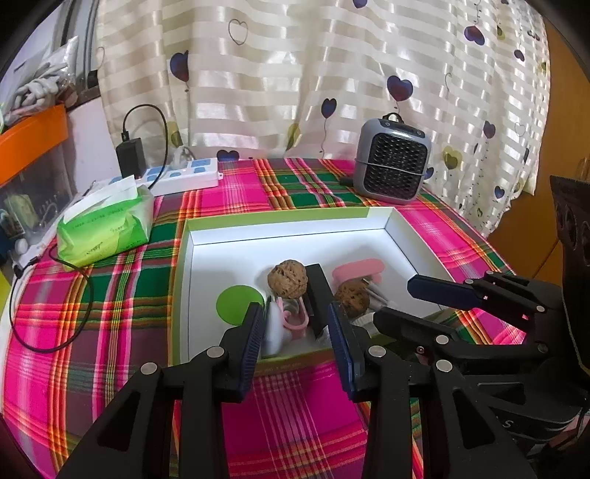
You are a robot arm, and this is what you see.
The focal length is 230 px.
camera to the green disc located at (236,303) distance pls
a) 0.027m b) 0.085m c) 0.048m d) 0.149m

d

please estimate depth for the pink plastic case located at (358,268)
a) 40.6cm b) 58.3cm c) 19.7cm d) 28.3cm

c

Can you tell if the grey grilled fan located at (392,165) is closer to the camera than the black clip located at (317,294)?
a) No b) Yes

a

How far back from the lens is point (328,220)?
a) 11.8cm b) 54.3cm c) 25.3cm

c

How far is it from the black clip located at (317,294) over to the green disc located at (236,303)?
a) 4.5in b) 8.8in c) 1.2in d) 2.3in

d

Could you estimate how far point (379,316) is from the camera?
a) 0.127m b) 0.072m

a

